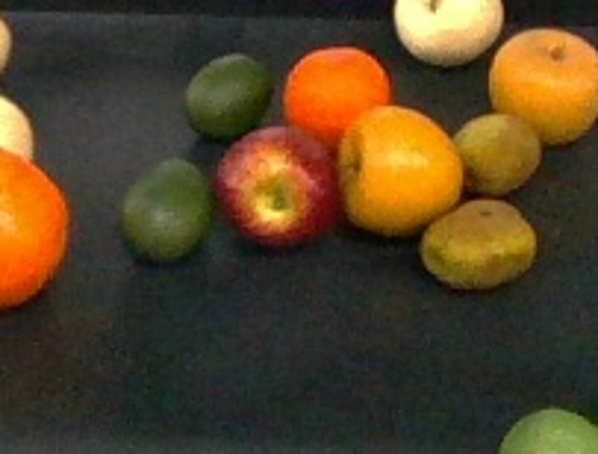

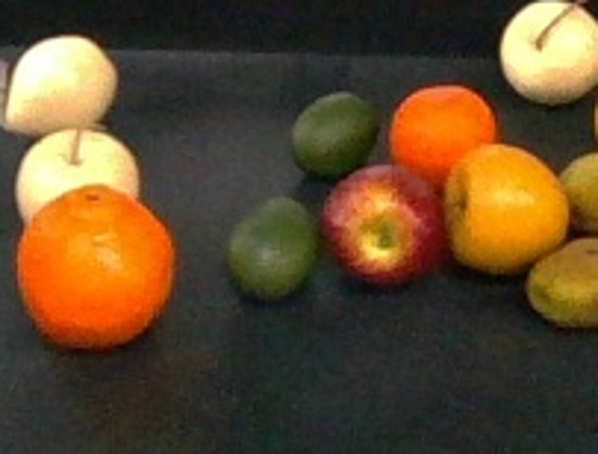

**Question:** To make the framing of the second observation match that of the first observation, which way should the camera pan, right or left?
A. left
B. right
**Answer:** B

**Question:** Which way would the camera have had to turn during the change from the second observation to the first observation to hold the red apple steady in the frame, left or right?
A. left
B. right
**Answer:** A

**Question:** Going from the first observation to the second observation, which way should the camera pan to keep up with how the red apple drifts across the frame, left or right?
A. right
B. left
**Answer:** A

